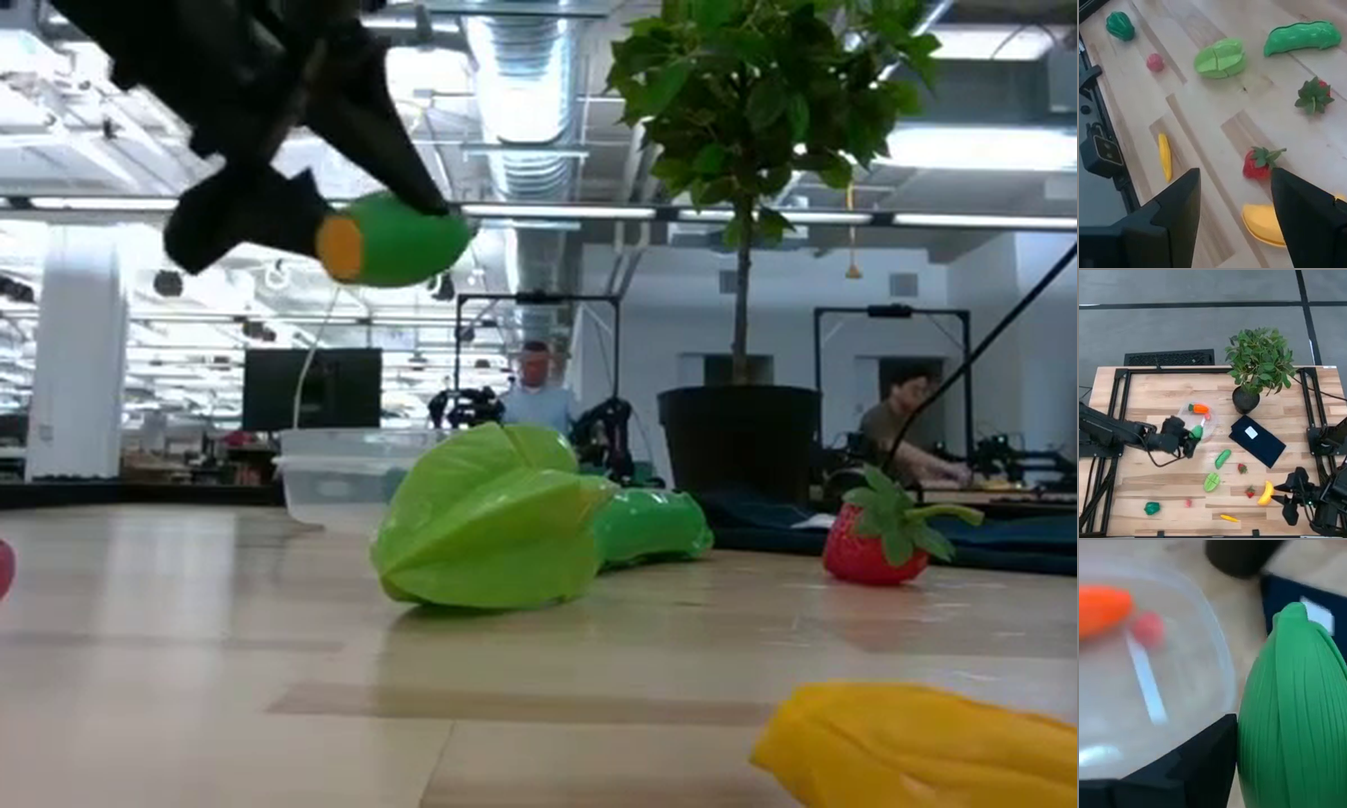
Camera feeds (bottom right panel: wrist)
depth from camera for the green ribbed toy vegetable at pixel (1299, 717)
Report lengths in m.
Approx. 0.086m
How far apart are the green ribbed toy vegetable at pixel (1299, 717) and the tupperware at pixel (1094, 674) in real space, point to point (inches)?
Approx. 7.9in
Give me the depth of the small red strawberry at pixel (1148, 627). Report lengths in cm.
Approx. 25.0cm
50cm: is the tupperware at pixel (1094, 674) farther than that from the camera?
Nope
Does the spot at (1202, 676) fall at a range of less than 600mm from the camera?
Yep
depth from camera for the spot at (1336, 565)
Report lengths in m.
Approx. 0.434m
